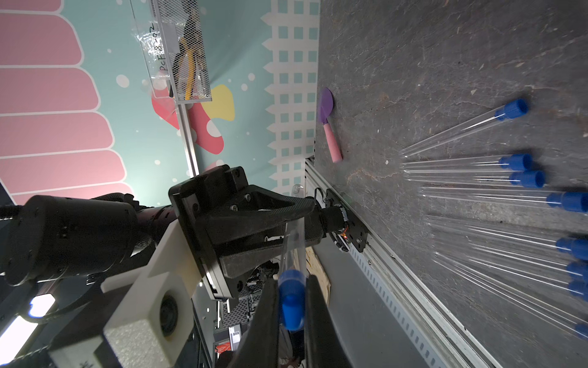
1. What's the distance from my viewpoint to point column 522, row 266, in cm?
21.6
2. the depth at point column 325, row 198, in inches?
26.4
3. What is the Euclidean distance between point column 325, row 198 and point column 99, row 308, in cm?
60.8
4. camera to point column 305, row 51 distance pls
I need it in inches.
26.3
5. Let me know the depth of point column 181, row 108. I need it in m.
0.606
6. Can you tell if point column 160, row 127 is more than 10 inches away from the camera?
Yes.
